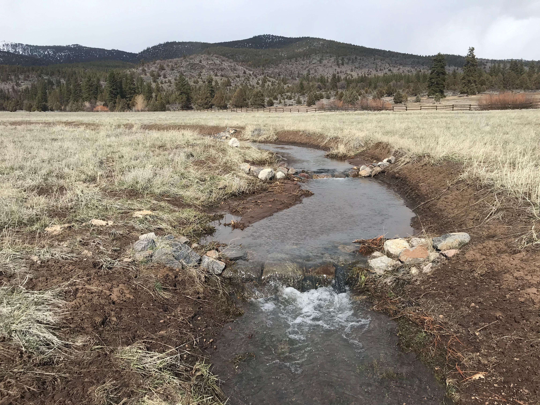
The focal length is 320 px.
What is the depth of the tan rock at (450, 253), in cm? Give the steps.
Edge pixels: (441, 254), (458, 250)
True size ≈ 33.4 cm
Apparent size = √((458 − 441)² + (254 − 250)²) = 17 px
Depth = focal length × true size ÷ apparent size = 320 × 33.4 ÷ 17 = 628.7 cm
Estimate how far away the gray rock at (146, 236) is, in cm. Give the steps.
Edge pixels: (139, 236), (156, 236)
True size ≈ 35.5 cm
Apparent size = 156 − 139 = 17 px
Depth = focal length × true size ÷ apparent size = 320 × 35.5 ÷ 17 = 668.2 cm
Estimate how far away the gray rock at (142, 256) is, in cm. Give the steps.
Edge pixels: (133, 256), (152, 254)
True size ≈ 35.3 cm
Apparent size = √((152 − 133)² + (256 − 254)²) = 19 px
Depth = focal length × true size ÷ apparent size = 320 × 35.3 ÷ 19 = 594.5 cm
